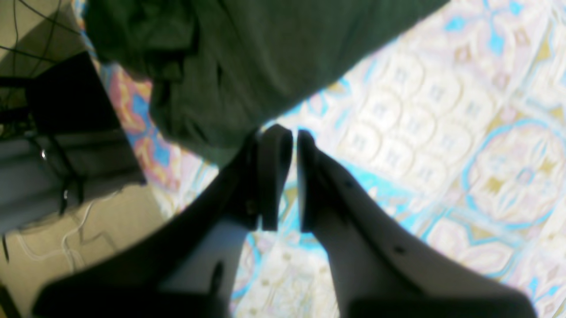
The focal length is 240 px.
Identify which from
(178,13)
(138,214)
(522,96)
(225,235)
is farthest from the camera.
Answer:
(138,214)

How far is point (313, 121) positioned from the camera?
184mm

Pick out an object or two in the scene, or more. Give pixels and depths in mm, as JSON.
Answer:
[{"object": "T-shirt", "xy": [265, 58], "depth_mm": 137}]

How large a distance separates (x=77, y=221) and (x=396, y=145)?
136.6cm

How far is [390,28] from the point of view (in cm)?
14.6

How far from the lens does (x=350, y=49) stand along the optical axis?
14.6 cm

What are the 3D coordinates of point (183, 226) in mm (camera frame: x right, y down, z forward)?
(-26, 17, 63)

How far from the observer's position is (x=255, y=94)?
0.15 m

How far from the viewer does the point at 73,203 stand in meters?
0.19

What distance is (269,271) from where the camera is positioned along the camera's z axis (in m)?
0.21

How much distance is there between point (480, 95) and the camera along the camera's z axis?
0.17 meters

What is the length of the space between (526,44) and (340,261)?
20.5cm

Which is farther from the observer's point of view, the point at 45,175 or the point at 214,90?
the point at 45,175

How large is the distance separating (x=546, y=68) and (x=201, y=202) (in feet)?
0.79

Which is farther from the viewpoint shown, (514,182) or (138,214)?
(138,214)

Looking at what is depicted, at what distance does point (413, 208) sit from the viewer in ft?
0.62

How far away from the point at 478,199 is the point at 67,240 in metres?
1.49

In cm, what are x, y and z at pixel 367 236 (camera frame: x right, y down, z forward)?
(2.1, 1.9, 6.0)
